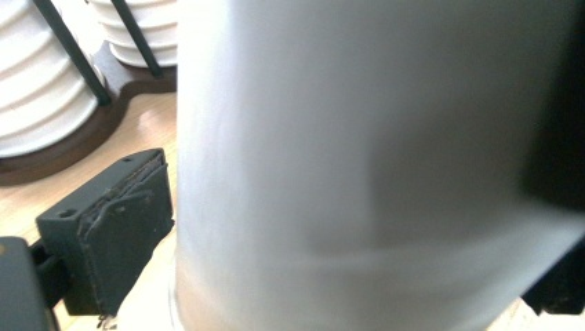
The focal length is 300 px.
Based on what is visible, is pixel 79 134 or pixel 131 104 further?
pixel 131 104

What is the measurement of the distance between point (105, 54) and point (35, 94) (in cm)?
8.0

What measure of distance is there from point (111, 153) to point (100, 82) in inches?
1.67

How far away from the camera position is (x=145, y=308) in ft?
0.412

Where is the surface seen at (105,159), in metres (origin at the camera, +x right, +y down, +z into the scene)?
(-0.109, -0.004, 0.173)

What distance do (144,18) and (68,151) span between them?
8.6cm

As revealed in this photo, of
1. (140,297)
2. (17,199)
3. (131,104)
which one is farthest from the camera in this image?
(131,104)

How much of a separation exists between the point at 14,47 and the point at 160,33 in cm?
7.1

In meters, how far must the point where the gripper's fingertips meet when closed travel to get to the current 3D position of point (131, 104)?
0.150

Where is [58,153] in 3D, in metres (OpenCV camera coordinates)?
(-0.128, -0.007, 0.162)

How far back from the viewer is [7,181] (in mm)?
159

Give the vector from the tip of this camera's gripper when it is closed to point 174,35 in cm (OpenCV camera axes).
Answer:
(-7.8, -7.6, 7.7)

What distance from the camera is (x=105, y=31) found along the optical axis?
0.186 metres

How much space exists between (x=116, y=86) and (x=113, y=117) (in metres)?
0.025

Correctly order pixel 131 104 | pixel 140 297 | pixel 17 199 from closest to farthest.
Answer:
pixel 140 297 < pixel 17 199 < pixel 131 104

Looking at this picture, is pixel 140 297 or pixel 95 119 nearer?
pixel 140 297

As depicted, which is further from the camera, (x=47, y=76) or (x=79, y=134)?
(x=79, y=134)

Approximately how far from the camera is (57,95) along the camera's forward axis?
0.155 m

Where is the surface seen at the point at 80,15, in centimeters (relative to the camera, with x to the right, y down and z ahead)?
(-18.9, -13.4, 26.5)

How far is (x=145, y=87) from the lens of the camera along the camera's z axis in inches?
7.90

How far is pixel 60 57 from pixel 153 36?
51 millimetres

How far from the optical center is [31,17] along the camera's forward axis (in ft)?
0.444

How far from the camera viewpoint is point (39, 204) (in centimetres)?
15.6

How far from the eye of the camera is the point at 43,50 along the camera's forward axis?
0.470ft

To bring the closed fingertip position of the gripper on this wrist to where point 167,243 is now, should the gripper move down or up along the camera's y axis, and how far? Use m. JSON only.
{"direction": "down", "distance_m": 0.040}

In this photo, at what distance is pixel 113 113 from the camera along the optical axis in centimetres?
18.3
